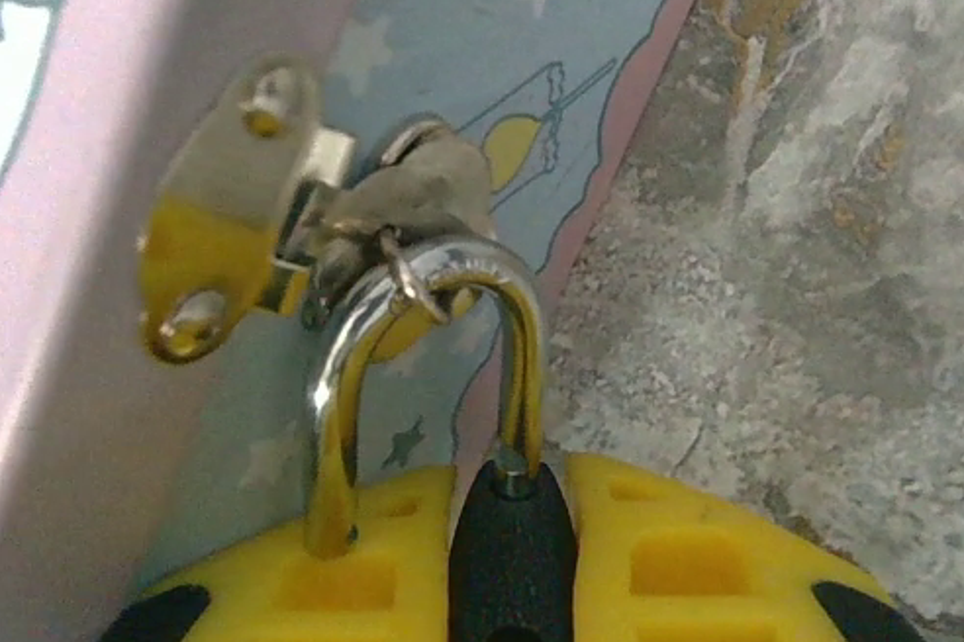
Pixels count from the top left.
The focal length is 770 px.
The hasp located at 234,231 is fixed in place; which horizontal direction should the padlock located at 508,554 be shifted to reach it?
Left

Image question: is the hasp located at 234,231 up or down from the padlock located at 508,554?
Up

